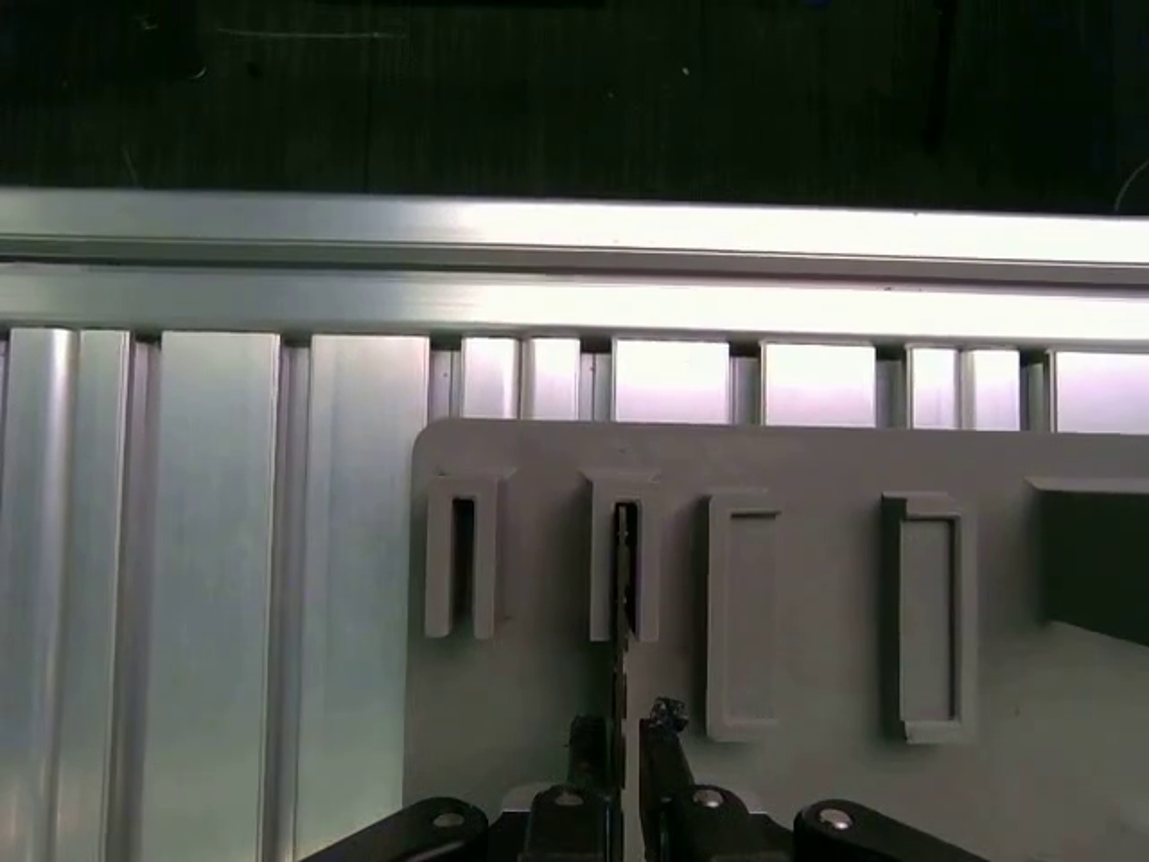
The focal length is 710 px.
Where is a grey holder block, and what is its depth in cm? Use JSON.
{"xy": [927, 530], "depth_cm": 17.2}
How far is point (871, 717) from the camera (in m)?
0.179
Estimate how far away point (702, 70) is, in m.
1.020
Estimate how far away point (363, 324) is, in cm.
18.6
